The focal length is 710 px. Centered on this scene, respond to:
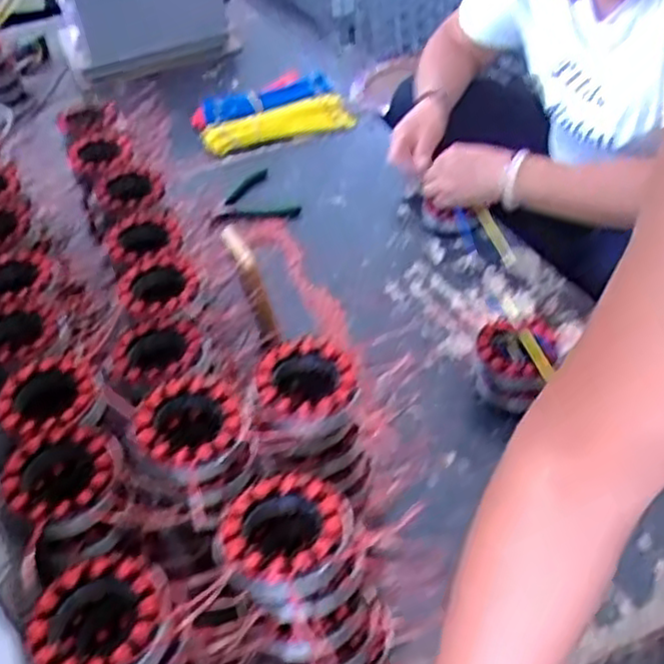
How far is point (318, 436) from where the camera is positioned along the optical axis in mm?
551

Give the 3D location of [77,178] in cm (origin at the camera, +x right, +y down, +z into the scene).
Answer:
(-30.6, -18.4, 84.8)

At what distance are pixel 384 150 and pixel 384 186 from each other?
2.88 inches

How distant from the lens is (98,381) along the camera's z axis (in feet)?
1.928

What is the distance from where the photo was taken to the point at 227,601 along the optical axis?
0.458 m

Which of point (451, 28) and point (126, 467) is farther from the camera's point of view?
point (451, 28)

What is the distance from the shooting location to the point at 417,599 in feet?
1.557

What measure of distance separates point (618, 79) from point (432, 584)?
2.503 ft

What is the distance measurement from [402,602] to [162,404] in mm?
232

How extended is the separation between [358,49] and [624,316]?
6.639ft

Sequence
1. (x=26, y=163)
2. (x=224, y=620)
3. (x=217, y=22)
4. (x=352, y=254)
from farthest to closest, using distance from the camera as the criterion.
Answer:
(x=217, y=22), (x=352, y=254), (x=26, y=163), (x=224, y=620)

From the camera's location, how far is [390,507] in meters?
0.692

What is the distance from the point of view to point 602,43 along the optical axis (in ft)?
3.159

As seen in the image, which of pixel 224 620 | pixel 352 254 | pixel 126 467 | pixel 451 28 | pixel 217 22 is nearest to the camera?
pixel 224 620

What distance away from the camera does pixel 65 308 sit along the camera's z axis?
0.688 m

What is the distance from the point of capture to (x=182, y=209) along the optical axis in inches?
30.47

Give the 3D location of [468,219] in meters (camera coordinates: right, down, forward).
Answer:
(0.180, -0.149, 0.957)

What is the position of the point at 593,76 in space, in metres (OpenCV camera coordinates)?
(0.359, -0.351, 1.002)

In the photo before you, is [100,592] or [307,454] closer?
[100,592]

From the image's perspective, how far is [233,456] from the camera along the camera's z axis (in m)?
0.531

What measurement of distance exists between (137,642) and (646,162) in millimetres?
807

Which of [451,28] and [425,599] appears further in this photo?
[451,28]

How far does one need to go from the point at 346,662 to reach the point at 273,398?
197 millimetres
